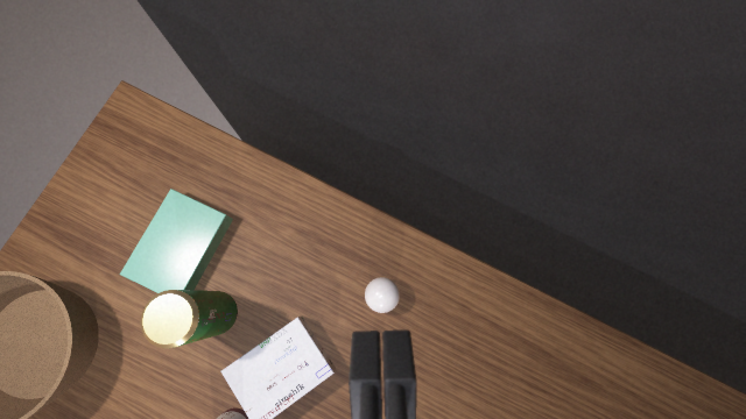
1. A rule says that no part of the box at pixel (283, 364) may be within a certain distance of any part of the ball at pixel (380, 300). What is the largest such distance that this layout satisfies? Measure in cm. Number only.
7
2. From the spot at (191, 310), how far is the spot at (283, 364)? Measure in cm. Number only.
14
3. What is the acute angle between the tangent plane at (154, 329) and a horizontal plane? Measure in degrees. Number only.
0
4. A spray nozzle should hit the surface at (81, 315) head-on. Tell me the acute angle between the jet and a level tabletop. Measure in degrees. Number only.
13
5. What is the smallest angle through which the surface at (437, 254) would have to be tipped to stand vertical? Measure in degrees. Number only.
90
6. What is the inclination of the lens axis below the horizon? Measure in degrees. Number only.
78
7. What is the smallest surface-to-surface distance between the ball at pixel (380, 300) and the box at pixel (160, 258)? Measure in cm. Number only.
19
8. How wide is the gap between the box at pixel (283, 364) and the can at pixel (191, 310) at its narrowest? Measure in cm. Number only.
4
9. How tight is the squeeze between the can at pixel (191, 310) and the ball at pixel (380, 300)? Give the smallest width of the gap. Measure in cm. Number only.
16
